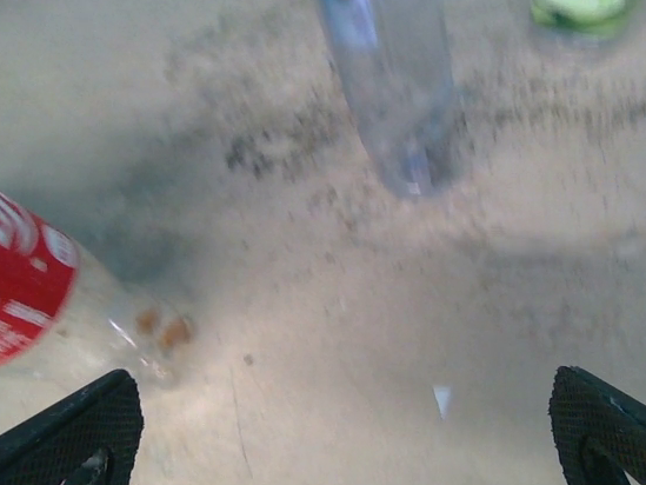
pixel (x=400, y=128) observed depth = 23.5 cm
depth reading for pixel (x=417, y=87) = 21.5 cm
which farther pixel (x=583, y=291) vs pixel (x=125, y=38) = Pixel (x=125, y=38)
